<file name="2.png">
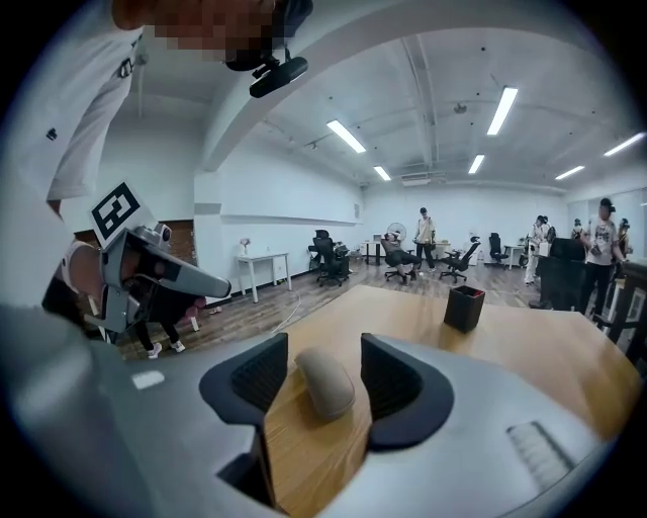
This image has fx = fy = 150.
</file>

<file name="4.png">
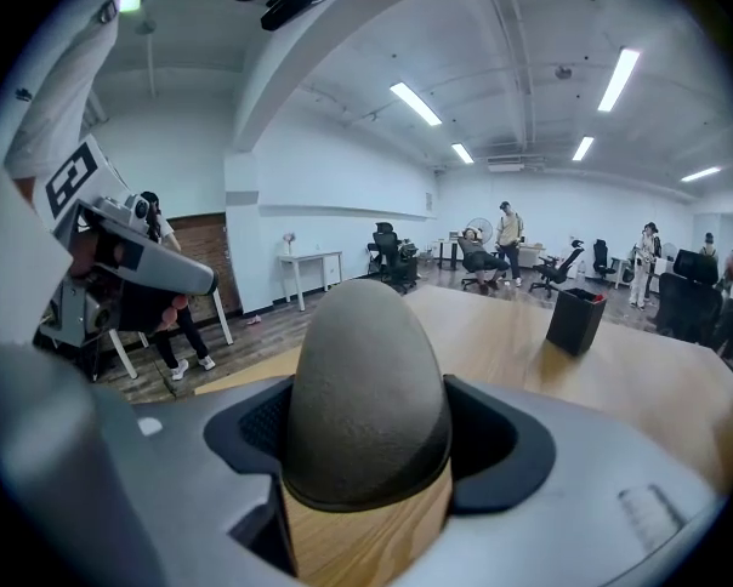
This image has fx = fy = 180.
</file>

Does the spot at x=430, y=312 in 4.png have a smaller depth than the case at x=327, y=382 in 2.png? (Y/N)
N.
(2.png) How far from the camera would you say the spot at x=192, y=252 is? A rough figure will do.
2.1 m.
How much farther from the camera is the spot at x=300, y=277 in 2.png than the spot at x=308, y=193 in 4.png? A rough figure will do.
1.2 m.
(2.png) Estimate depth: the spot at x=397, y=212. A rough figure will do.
5.7 m.
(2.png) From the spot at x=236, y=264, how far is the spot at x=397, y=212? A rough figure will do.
6.0 m.
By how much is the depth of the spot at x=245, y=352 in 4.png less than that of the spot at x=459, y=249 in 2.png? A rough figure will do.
2.8 m.
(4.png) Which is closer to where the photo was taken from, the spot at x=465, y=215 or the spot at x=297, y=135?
The spot at x=297, y=135.
